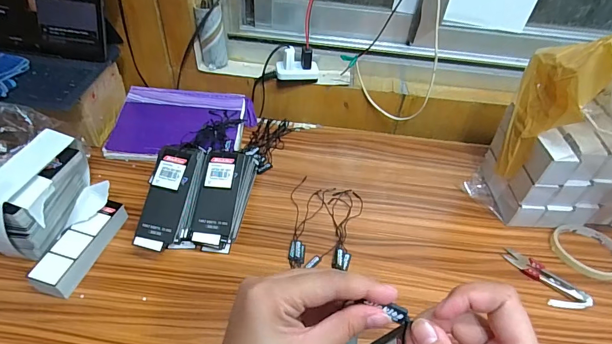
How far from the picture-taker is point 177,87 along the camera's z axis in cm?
68.0

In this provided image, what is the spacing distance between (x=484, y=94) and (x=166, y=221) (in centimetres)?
56.7

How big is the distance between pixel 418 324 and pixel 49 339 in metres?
0.39

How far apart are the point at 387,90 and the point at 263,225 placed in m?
0.32

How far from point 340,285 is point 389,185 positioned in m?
0.40

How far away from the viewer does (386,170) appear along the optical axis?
60.7 cm

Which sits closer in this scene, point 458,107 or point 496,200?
point 496,200

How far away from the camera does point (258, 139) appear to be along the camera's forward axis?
0.64 metres

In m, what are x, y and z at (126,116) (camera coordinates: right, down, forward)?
(-0.303, -0.093, 0.632)

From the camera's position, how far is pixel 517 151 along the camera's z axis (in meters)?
0.51

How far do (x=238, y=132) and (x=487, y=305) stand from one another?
499 millimetres

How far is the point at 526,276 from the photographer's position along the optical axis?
48.2cm

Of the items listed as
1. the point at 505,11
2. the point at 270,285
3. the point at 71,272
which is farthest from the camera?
the point at 505,11

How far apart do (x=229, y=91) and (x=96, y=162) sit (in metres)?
0.25

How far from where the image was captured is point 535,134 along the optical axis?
482 mm

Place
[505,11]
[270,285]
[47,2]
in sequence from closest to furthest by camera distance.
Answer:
[270,285] < [47,2] < [505,11]

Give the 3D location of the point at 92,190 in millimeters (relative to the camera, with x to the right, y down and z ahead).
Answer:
(-264, 23, 464)

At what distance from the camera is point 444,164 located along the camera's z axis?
623 millimetres

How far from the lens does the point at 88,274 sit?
17.60 inches

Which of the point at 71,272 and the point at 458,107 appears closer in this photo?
the point at 71,272

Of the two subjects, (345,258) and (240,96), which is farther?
(240,96)

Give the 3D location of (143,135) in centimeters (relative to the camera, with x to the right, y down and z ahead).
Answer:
(-26.6, -6.0, 61.4)

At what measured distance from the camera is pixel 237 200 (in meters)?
0.48
